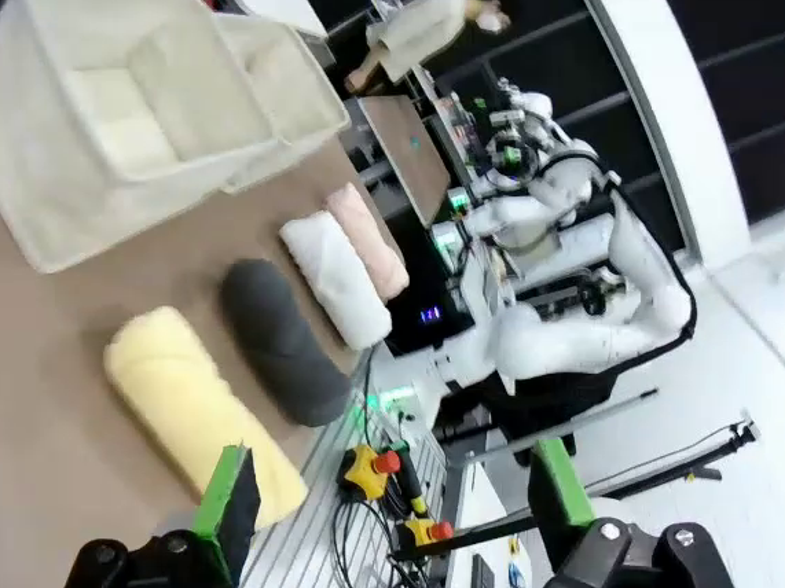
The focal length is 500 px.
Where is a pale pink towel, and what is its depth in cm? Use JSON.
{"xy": [367, 231], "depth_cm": 86.7}
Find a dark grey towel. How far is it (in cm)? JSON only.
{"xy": [279, 338], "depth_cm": 52.7}
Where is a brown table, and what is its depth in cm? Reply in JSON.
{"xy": [3, 392], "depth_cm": 27.9}
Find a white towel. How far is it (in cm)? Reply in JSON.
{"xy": [336, 272], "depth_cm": 70.1}
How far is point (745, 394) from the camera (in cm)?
255.2
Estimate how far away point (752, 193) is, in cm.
359.5
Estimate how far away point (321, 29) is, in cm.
142.5
